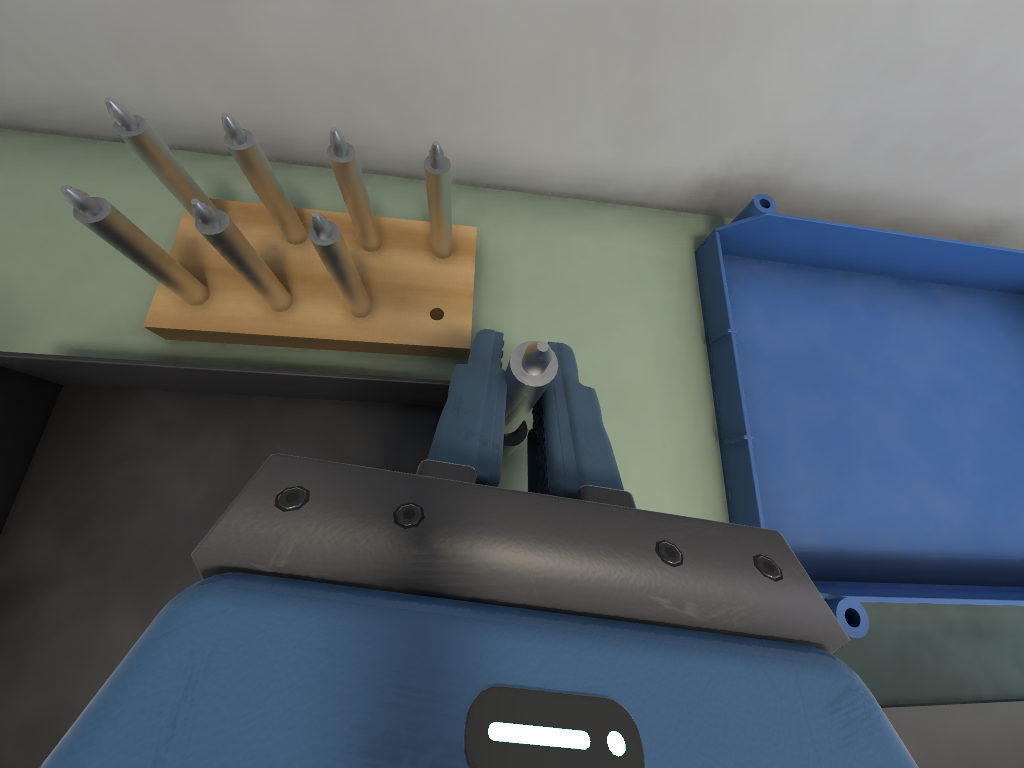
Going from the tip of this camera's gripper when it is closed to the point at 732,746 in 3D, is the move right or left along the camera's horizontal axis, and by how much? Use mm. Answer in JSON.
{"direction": "right", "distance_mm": 22}

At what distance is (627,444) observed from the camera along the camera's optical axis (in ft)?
0.840

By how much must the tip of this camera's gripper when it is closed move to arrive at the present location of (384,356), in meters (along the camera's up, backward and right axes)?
(0.011, -0.099, -0.088)

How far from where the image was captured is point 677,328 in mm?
291

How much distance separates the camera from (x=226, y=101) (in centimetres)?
24.9

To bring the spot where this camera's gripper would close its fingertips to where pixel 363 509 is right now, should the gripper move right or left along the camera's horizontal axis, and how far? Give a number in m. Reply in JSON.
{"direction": "left", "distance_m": 0.026}

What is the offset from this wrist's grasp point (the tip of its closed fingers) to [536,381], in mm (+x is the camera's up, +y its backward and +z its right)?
(-6, 47, 4)

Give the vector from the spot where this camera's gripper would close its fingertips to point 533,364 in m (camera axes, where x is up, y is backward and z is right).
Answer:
(-0.002, 0.054, 0.003)

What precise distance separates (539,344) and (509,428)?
0.071 m

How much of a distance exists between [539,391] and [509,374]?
1.0 cm

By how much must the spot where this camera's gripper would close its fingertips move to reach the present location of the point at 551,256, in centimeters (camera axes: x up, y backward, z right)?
(9.3, -14.3, 2.8)

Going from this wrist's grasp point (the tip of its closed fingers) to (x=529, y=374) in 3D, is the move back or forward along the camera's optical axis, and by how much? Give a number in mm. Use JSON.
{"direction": "back", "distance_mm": 47}

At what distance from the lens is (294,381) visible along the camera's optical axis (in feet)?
0.658

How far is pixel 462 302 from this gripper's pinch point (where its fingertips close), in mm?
116

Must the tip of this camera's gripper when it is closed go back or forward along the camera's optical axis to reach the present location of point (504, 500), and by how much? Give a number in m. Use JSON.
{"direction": "back", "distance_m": 0.088}

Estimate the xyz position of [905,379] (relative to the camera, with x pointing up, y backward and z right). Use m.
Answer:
(0.004, -0.300, 0.313)

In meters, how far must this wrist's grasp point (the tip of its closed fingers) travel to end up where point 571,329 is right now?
0.135

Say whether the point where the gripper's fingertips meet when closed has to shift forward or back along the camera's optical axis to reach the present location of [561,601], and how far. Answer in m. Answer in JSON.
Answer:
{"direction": "back", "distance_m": 0.101}

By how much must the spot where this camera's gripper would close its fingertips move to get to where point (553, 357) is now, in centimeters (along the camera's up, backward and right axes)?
(0.1, 4.4, 0.9)
